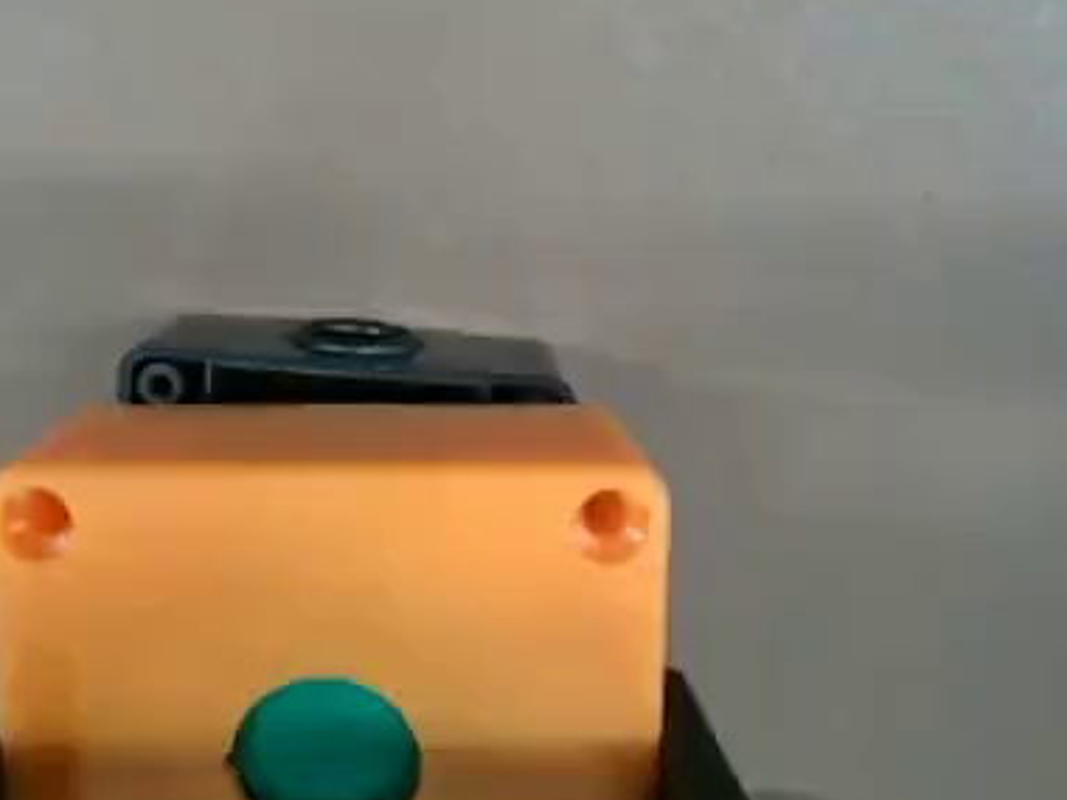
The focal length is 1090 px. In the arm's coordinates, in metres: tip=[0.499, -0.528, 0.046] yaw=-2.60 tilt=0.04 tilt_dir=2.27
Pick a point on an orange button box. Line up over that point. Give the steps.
Orange button box: at (324, 694)
Going straight down, the gripper lands at: (348, 694)
Offset right in the image ≈ 0.000 m
Offset up in the image ≈ 0.015 m
Image right, in the arm's axes = (cos(yaw), sin(yaw)) = (cos(-2.60), sin(-2.60)) = (-0.857, -0.516)
Image up, in the arm's axes = (-sin(yaw), cos(yaw)) = (0.516, -0.857)
Move = offset right × image right + offset up × image up = 0.000 × (-0.857, -0.516) + 0.015 × (0.516, -0.857) = (0.008, -0.013) m
Target = tip + move = (0.499, -0.528) + (0.008, -0.013) = (0.507, -0.541) m
Length of the move = √(0.008² + (-0.013)²) = 0.015 m
Lined up before moving (within 0.02 m)? 0.015 < 0.02, so yes
